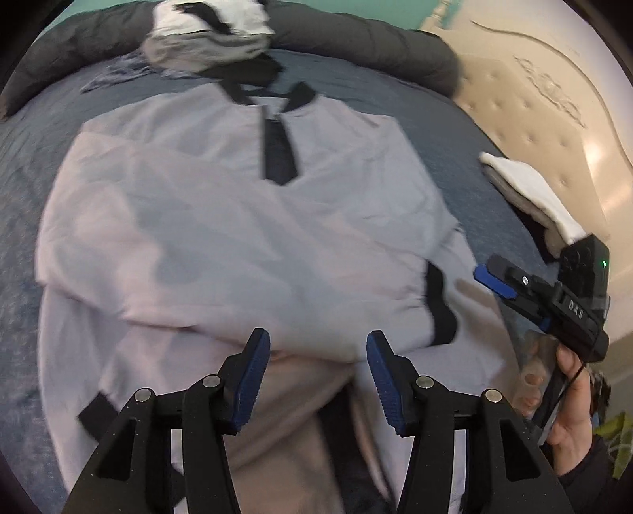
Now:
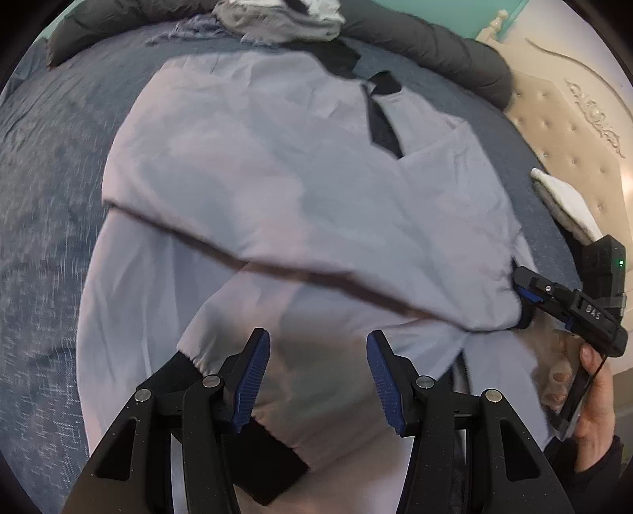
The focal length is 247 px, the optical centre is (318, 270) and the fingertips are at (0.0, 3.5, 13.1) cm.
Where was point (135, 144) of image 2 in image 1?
[52, 227]
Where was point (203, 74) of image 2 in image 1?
[107, 137]
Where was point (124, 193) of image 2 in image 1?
[46, 275]
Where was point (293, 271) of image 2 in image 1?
[161, 326]
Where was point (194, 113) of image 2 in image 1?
[93, 187]
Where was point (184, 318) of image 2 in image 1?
[103, 363]
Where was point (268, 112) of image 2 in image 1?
[155, 169]
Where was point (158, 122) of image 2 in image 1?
[68, 201]
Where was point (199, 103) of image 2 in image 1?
[97, 175]
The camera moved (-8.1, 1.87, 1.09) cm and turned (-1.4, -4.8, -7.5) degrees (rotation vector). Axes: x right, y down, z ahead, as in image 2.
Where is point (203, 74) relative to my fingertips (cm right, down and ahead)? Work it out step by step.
Same point in image 1: (107, 137)
Lens distortion: too large to triangulate
Depth by eye ≈ 16.7 cm
Right of the camera ≈ -11.5 cm
Down from the camera ≈ -19.7 cm
Offset = (right, down, depth) - fingertips = (-11.5, -19.7, 16.7) - (0.0, 3.5, 13.1) = (-11.5, -23.2, 3.6) cm
Between the fingers? no
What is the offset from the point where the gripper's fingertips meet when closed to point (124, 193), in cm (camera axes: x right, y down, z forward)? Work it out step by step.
Same point in image 1: (46, 275)
Lens distortion: too large to triangulate
Depth by eye ≈ 11.5 cm
Right of the camera ≈ -12.4 cm
Down from the camera ≈ -5.0 cm
Offset = (right, down, depth) - fingertips = (-12.4, -5.0, 11.5) - (0.0, 3.5, 13.1) = (-12.4, -8.5, -1.6) cm
Between the fingers? no
